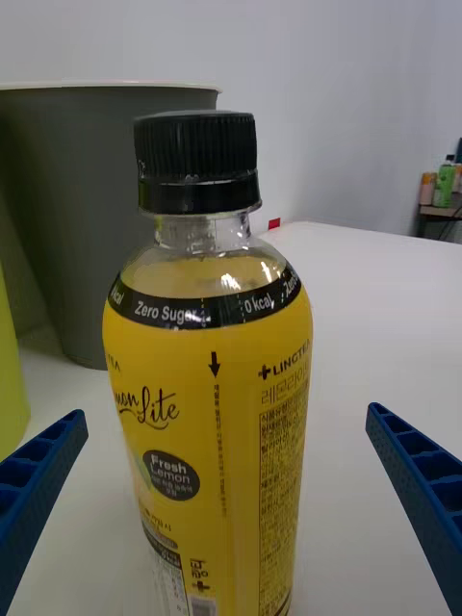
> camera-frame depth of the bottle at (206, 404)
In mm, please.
The bottle at (206, 404) sits about 93 mm away.
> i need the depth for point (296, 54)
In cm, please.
Somewhere near 67.1 cm.
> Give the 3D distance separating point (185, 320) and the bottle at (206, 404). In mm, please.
22 mm or so.
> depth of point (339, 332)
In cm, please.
It's roughly 40.4 cm from the lens.
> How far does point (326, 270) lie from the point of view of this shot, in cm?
That's 56.0 cm.
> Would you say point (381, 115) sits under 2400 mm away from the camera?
yes
